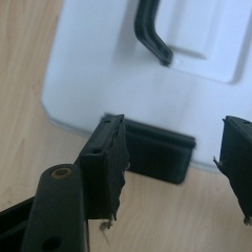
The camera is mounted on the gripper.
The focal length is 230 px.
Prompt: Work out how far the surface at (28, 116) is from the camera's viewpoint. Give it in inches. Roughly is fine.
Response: About 13 in

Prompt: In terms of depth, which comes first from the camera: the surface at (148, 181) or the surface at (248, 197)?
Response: The surface at (248, 197)

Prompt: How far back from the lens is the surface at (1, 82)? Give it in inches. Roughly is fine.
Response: About 14 in

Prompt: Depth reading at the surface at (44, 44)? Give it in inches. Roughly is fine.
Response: About 13 in

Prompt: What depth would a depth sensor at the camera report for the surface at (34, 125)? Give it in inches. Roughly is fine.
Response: About 13 in

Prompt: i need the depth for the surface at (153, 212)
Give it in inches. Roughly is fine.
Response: About 12 in

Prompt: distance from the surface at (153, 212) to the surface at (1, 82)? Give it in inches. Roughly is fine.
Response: About 11 in

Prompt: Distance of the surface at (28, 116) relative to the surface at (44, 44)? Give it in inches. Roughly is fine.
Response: About 4 in

